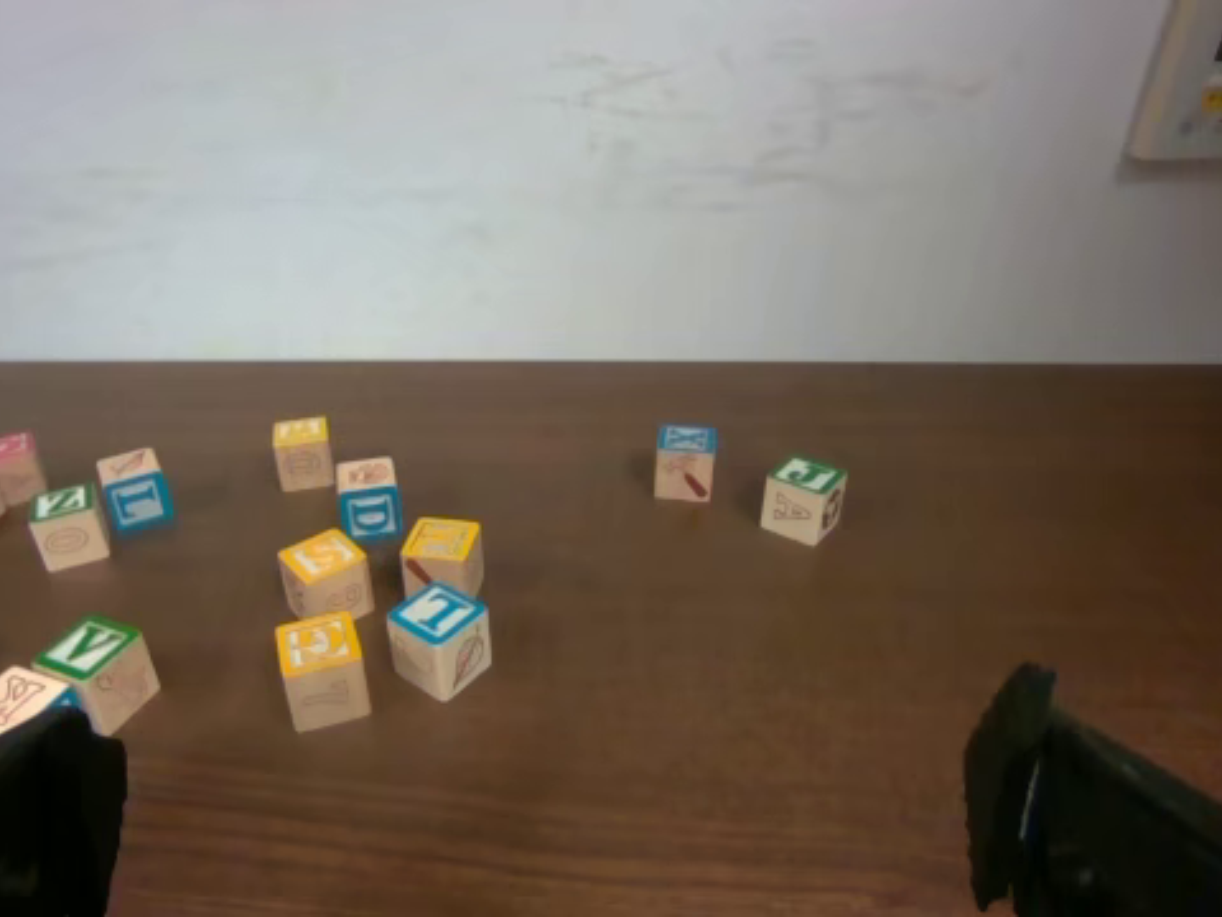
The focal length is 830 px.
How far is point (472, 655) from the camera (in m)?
0.334
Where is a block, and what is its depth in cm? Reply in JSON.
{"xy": [319, 648], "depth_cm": 31.6}
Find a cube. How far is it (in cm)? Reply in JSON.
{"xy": [439, 622], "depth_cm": 32.6}
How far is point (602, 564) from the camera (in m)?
0.407
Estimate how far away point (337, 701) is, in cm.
31.8
